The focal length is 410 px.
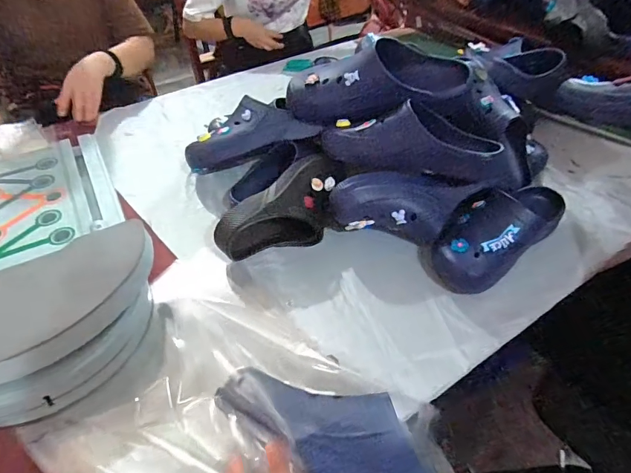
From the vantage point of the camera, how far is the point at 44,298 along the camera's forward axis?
0.50 meters

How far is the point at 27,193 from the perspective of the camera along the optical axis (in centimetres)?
68.0

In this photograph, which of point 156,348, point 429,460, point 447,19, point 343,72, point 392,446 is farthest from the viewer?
point 447,19

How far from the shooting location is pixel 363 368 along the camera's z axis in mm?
557

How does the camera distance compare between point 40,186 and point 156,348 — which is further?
point 40,186

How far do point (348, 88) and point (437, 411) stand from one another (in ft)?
2.74

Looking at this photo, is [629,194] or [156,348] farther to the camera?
[629,194]

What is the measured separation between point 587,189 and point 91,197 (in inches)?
34.26

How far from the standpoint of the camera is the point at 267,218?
0.62 metres

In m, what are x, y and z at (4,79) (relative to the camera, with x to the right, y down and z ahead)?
(-0.812, -0.409, 1.050)

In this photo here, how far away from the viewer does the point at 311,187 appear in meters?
0.66

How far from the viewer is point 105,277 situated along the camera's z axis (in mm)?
519

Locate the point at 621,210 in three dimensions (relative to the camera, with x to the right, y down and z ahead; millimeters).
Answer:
(523, -45, 718)

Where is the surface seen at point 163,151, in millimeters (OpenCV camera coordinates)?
(-324, -181, 865)

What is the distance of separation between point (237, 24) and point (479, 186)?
2.798 ft

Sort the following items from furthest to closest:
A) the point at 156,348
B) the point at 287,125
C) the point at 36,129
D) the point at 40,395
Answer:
the point at 36,129
the point at 287,125
the point at 156,348
the point at 40,395

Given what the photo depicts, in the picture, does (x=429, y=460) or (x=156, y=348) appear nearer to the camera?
(x=156, y=348)

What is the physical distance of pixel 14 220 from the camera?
0.64 m

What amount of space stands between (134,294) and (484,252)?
1.619ft

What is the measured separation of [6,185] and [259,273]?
18.21 inches

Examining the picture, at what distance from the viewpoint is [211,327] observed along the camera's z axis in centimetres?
56.8

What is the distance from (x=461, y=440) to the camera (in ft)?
3.37

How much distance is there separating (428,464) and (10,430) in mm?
896
